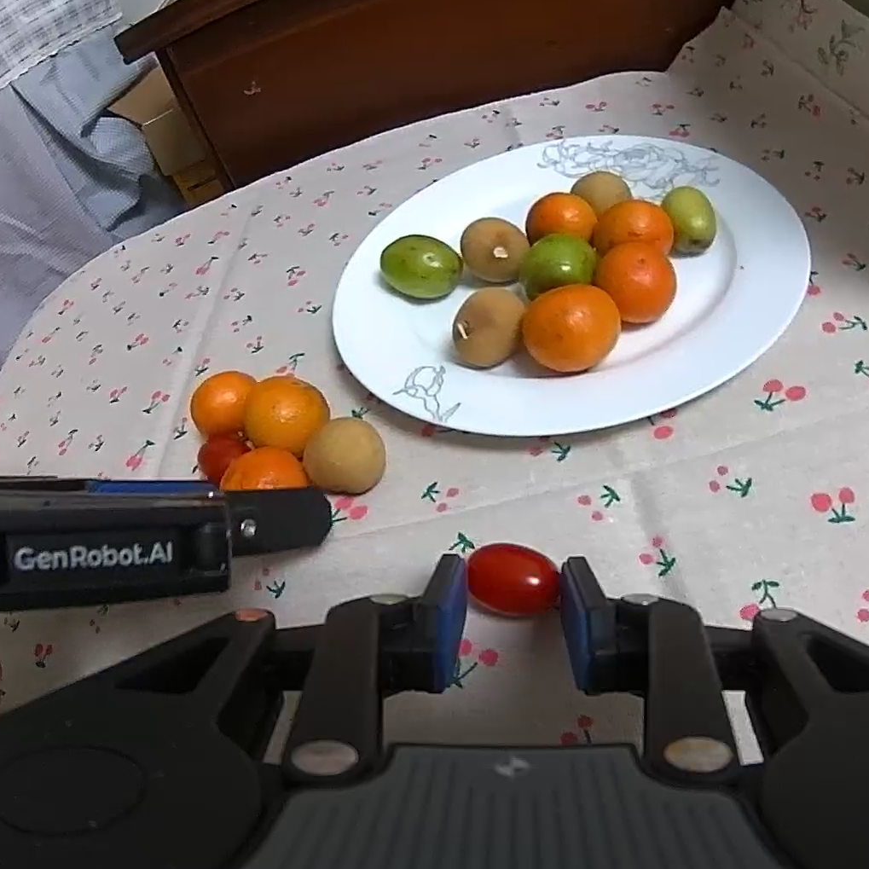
Trimming one side off the image so that the orange at pixel (572,327) is cut out, which side goes, the right or left?
right
If you stood in front of the camera, facing it, which way, right or left, would you turn your head to look straight at the orange at pixel (572,327)?
left
Does the green fruit at pixel (421,265) fail to be nearer the lens than the tomato at pixel (516,581)?
yes
With y measured upward from the image's bottom edge, is the y of the green fruit at pixel (421,265) less than the y of the tomato at pixel (516,581)?
no
